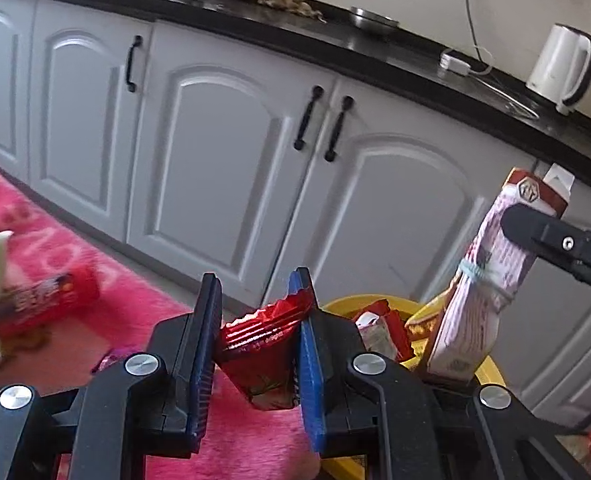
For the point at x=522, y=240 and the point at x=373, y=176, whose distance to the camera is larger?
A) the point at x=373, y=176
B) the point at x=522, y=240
A)
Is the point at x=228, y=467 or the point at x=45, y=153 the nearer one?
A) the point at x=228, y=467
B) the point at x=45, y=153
A)
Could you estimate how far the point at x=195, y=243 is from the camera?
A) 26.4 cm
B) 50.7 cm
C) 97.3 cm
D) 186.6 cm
C)
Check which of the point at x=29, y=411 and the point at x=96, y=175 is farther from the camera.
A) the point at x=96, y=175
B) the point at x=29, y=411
A)
